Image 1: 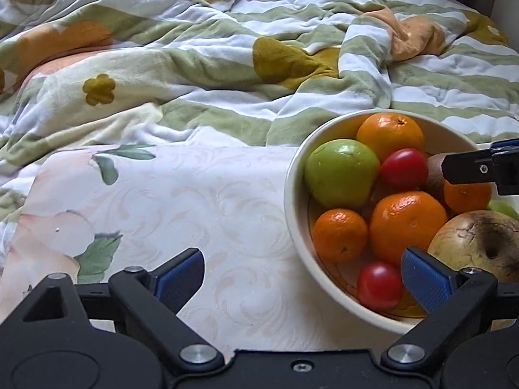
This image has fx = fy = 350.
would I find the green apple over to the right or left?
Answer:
right
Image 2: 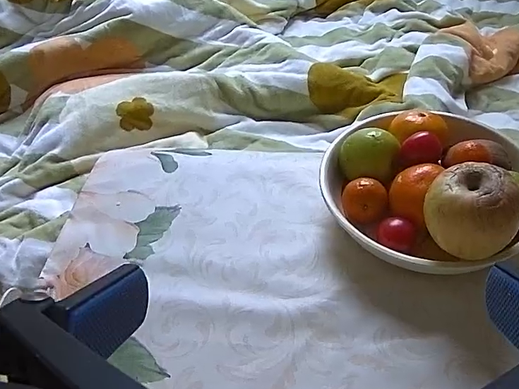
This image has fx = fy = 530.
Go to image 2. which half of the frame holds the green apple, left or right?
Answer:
right
